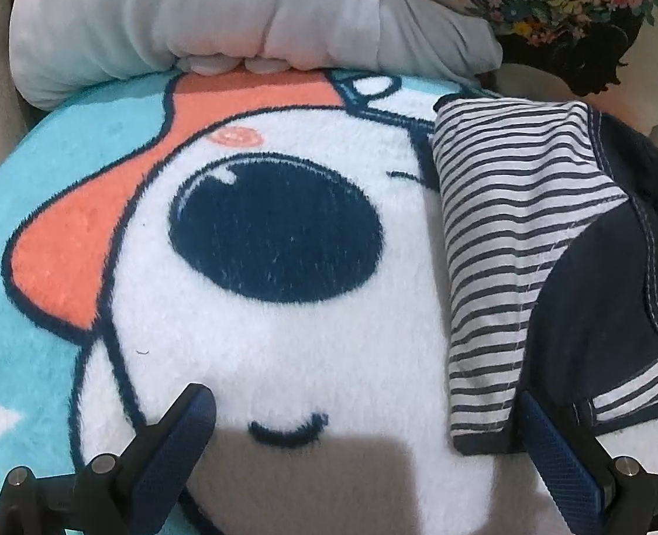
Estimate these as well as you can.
Could you estimate how far the spot at pixel 513,312 is from the camera?
[A] 6.0 cm [B] 9.9 cm [C] 16.1 cm [D] 26.4 cm
B
Would the spot at pixel 554,177 be farther from the viewpoint than the spot at pixel 264,15?
[A] Yes [B] No
B
How far into the scene is the spot at pixel 207,475, counting from the camera?
[A] 8.8 cm [B] 3.2 cm [C] 6.3 cm [D] 4.5 cm
A
